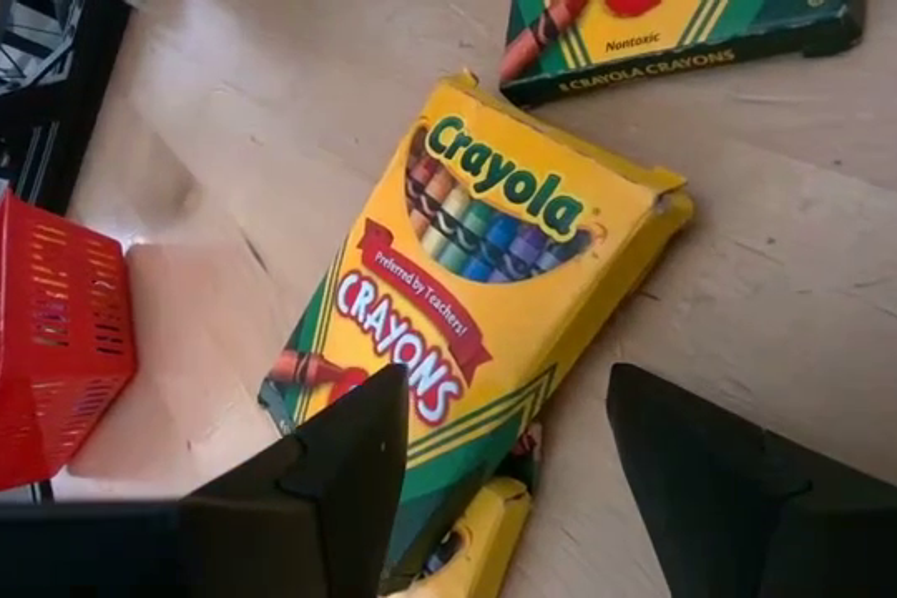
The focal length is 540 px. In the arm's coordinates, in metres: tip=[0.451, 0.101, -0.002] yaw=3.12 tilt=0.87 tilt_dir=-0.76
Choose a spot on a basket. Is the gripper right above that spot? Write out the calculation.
Basket: pixel (39, 351)
Going straight down, the gripper lands at: (518, 388)
Error right in the picture ≈ -0.235 m
Error up in the picture ≈ 0.017 m
Picture right, in the arm's axes = (cos(yaw), sin(yaw)) = (cos(3.12), sin(3.12)) = (-1.000, 0.022)
Picture up, in the arm's axes = (-sin(yaw), cos(yaw)) = (-0.022, -1.000)
Move = error right * picture right + error up * picture up = -0.235 * (-1.000, 0.022) + 0.017 * (-0.022, -1.000) = (0.235, -0.022) m
Target = tip + move = (0.451, 0.101) + (0.235, -0.022) = (0.686, 0.079) m
Distance to move = sqrt(0.235^2 + (-0.022)^2) = 0.236 m
Lined up (within 0.02 m)? 0.236 >= 0.02, so no
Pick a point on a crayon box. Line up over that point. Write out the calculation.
Crayon box: pixel (514, 226)
Going straight down, the gripper lands at: (518, 388)
Error right in the picture ≈ 0.000 m
Error up in the picture ≈ 0.034 m
Picture right, in the arm's axes = (cos(yaw), sin(yaw)) = (cos(3.12), sin(3.12)) = (-1.000, 0.022)
Picture up, in the arm's axes = (-sin(yaw), cos(yaw)) = (-0.022, -1.000)
Move = error right * picture right + error up * picture up = 0.000 * (-1.000, 0.022) + 0.034 * (-0.022, -1.000) = (-0.001, -0.034) m
Target = tip + move = (0.451, 0.101) + (-0.001, -0.034) = (0.450, 0.067) m
Distance to move = sqrt((-0.001)^2 + (-0.034)^2) = 0.034 m
Lined up before the move (within 0.02 m)? 0.034 >= 0.02, so no
